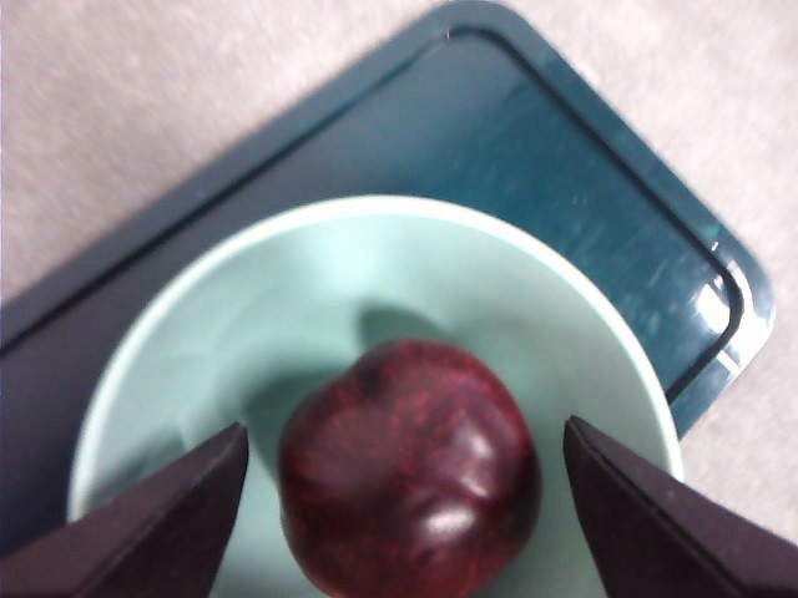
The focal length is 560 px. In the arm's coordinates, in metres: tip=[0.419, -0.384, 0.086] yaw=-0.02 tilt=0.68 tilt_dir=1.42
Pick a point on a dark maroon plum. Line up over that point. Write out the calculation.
Dark maroon plum: at (409, 469)
Going straight down, the gripper lands at: (413, 435)
Offset right in the picture ≈ -0.002 m
Offset up in the picture ≈ -0.007 m
Picture right, in the arm's axes = (cos(yaw), sin(yaw)) = (cos(-0.02), sin(-0.02)) = (1.000, -0.020)
Picture up, in the arm's axes = (-sin(yaw), cos(yaw)) = (0.020, 1.000)
Move = offset right * picture right + offset up * picture up = -0.002 * (1.000, -0.020) + (-0.007) * (0.020, 1.000) = (-0.002, -0.007) m
New position = tip + move = (0.419, -0.384) + (-0.002, -0.007) = (0.417, -0.391) m
Length of the move = sqrt((-0.002)^2 + (-0.007)^2) = 0.007 m
Already lined up (within 0.02 m)? 0.007 < 0.02, so yes
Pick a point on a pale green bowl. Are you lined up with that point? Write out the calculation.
Pale green bowl: at (585, 338)
Going straight down, the gripper lands at: (413, 435)
Offset right in the picture ≈ 0.040 m
Offset up in the picture ≈ 0.022 m
Picture right, in the arm's axes = (cos(yaw), sin(yaw)) = (cos(-0.02), sin(-0.02)) = (1.000, -0.020)
Picture up, in the arm's axes = (-sin(yaw), cos(yaw)) = (0.020, 1.000)
Move = offset right * picture right + offset up * picture up = 0.040 * (1.000, -0.020) + 0.022 * (0.020, 1.000) = (0.040, 0.021) m
New position = tip + move = (0.419, -0.384) + (0.040, 0.021) = (0.459, -0.363) m
Length of the move = sqrt(0.040^2 + 0.021^2) = 0.045 m
Lined up (within 0.02 m)? 0.045 >= 0.02, so no
